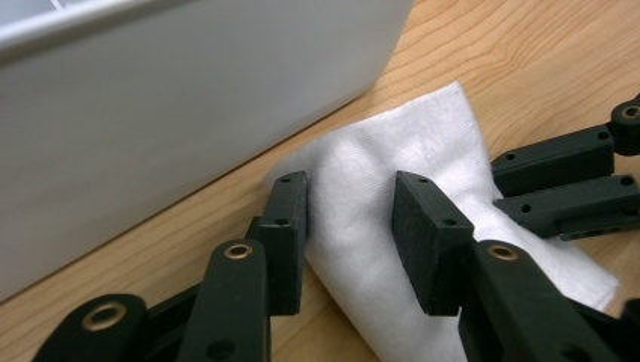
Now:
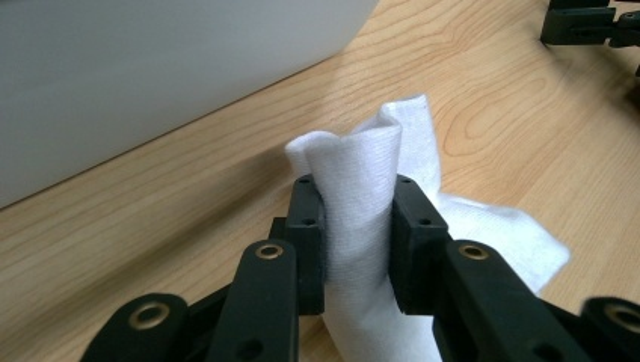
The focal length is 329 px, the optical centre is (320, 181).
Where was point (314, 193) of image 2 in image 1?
moved
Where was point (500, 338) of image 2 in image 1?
on the gripper
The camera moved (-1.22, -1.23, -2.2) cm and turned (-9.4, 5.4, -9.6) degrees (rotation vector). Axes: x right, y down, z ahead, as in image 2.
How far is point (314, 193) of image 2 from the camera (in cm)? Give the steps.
Match in image 1: it moved, so can't triangulate
Depth by eye ≈ 9.1 cm
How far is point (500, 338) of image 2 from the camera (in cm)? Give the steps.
Match in image 1: it moves with the camera, so can't triangulate
Depth by eye ≈ 4.8 cm
